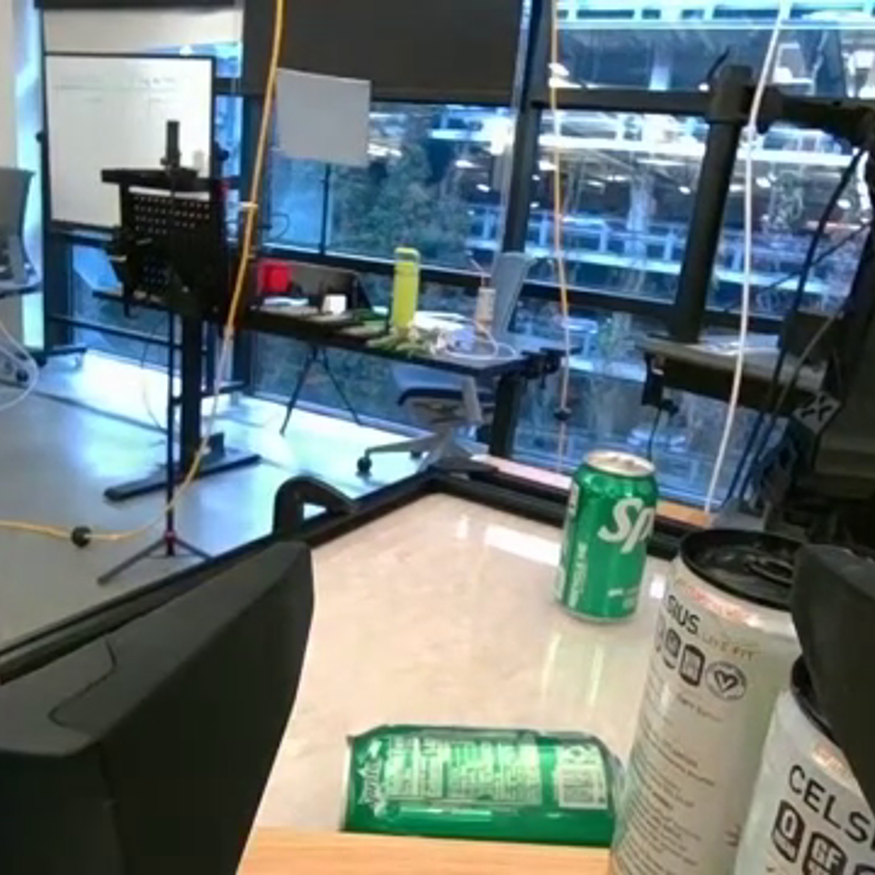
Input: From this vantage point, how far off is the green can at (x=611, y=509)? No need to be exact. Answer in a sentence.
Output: Seen from the camera, the green can at (x=611, y=509) lies at a depth of 569 mm.
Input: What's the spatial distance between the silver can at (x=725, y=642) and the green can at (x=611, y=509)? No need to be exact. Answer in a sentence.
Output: The real-world distance between the silver can at (x=725, y=642) and the green can at (x=611, y=509) is approximately 365 mm.
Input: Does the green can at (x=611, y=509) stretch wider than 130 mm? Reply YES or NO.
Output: NO.
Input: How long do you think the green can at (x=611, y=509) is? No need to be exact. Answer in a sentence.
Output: From one end to the other, the green can at (x=611, y=509) is roughly 127 mm.
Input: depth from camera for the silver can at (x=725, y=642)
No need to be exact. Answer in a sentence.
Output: From the viewpoint of this photo, the silver can at (x=725, y=642) is 206 mm away.
